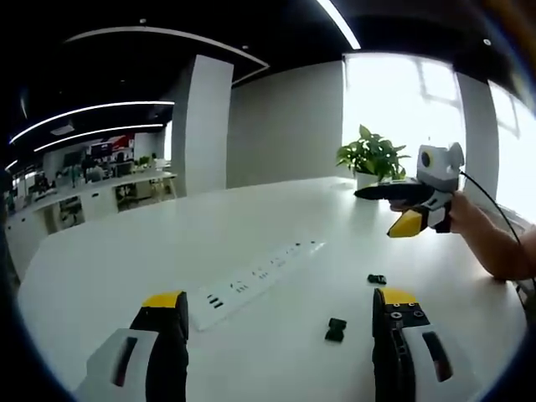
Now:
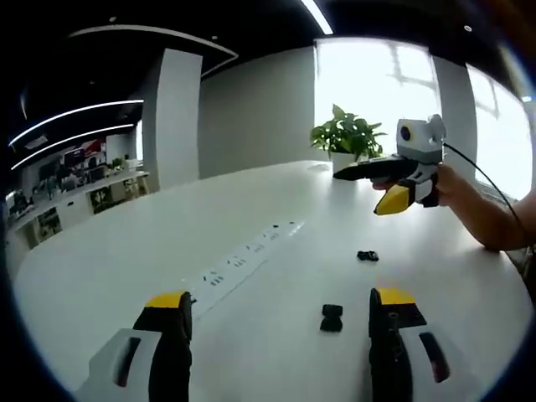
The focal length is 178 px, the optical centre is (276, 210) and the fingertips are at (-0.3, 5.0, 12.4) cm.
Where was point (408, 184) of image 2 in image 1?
[422, 210]
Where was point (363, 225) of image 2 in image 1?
[381, 249]
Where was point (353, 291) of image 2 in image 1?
[358, 308]
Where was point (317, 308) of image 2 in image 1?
[324, 321]
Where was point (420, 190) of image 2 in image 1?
[432, 216]
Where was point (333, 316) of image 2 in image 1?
[337, 328]
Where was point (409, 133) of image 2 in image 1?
[428, 160]
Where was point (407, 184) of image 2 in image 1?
[421, 210]
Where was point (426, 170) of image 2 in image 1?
[441, 197]
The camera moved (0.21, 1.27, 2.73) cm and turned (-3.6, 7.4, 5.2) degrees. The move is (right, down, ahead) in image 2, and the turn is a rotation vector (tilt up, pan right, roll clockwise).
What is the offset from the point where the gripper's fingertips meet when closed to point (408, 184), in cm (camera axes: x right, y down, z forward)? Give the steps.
Same point in image 1: (422, 210)
Lens distortion: too large to triangulate
Depth ≈ 16.4 cm
Right of the camera ≈ 15.4 cm
Down from the camera ≈ -3.0 cm
Offset = (right, down, depth) - fingertips = (15.4, -3.0, 16.4) - (-0.3, 5.0, 12.4) = (15.7, -8.0, 4.0) cm
Between the fingers? no
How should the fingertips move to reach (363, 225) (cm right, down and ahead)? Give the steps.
Same point in image 1: (381, 249)
Lens distortion: too large to triangulate
Depth ≈ 32.0 cm
Right of the camera ≈ 17.3 cm
Down from the camera ≈ 3.0 cm
Offset = (right, down, depth) - fingertips = (17.3, 3.0, 32.0) - (-0.3, 5.0, 12.4) = (17.6, -2.0, 19.6) cm
Between the fingers? no
